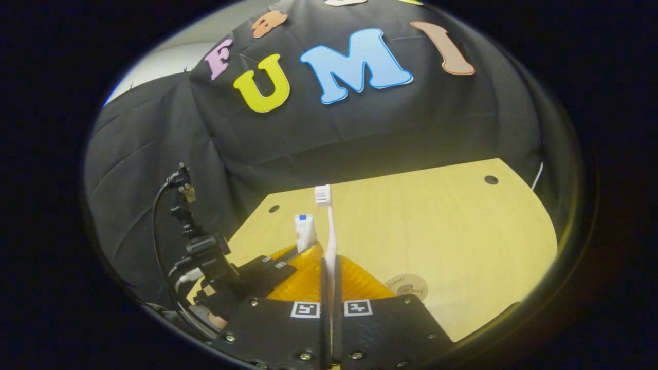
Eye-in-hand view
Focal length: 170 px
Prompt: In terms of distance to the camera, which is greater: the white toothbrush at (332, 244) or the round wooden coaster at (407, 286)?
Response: the round wooden coaster

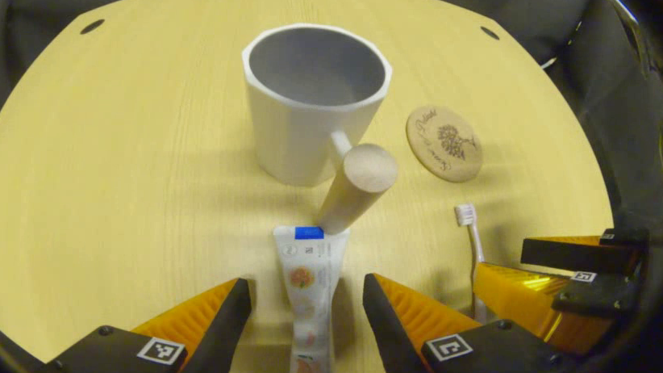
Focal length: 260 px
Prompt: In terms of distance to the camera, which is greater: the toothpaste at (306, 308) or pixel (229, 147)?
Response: pixel (229, 147)

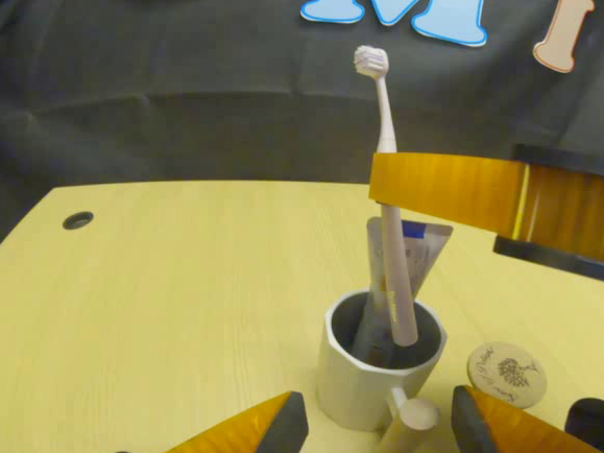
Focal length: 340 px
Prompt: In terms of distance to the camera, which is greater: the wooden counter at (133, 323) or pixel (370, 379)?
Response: the wooden counter at (133, 323)

